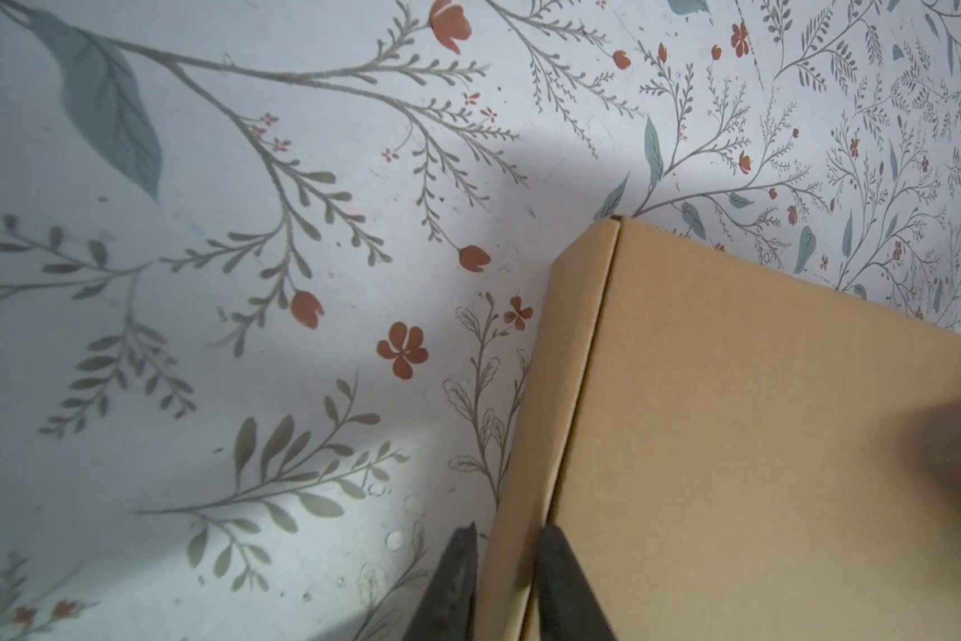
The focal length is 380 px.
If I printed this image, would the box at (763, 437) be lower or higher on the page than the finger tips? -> higher
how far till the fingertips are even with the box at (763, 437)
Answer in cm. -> 2.4 centimetres
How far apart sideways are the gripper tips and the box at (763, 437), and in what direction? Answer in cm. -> 7.5 centimetres to the right
